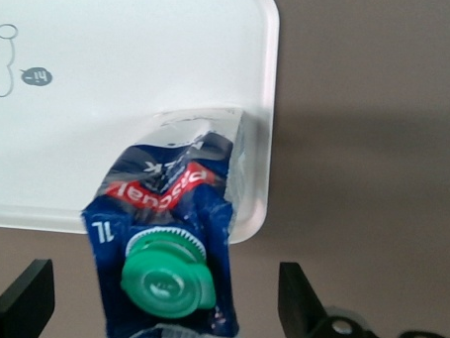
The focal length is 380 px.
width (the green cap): 0.034 m.
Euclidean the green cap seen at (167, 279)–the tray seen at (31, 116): 0.255 m.
